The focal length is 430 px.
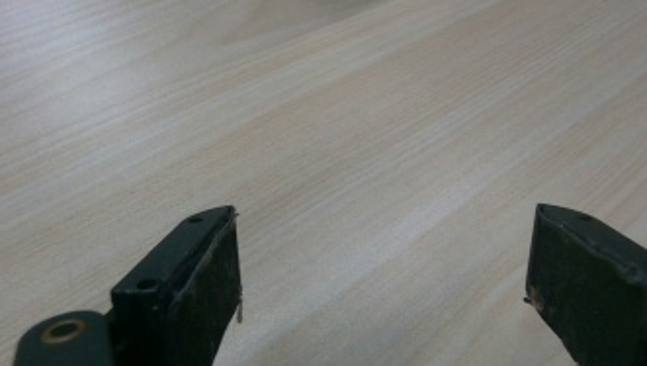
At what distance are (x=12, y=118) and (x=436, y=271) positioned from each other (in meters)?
0.176

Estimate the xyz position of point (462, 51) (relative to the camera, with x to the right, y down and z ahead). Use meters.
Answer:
(0.068, -0.064, 0.205)

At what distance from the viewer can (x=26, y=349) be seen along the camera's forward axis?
0.063m

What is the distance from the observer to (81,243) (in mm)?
146

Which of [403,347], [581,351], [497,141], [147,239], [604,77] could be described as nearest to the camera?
[581,351]

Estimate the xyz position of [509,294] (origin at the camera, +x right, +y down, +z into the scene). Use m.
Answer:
(0.061, 0.036, 0.133)

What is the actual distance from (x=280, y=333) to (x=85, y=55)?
15.9cm

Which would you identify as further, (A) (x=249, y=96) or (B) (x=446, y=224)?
(A) (x=249, y=96)

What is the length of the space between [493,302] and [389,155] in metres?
0.067

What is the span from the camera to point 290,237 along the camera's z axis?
0.146 meters

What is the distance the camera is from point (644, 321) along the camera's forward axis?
0.196ft

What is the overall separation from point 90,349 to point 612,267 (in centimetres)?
8.2

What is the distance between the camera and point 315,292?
13.5cm

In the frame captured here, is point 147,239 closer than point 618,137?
Yes

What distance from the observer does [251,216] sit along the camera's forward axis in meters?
0.152

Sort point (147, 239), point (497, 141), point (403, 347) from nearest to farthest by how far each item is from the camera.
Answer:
point (403, 347), point (147, 239), point (497, 141)

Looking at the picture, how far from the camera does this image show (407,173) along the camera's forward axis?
16.2 cm

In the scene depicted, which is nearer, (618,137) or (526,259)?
(526,259)

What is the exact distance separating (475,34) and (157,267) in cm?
19.6

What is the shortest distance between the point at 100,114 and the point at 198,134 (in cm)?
4.2

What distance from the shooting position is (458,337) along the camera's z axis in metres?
0.125

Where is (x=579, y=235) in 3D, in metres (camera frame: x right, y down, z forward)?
(0.048, 0.010, 0.076)

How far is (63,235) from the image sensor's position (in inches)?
5.81
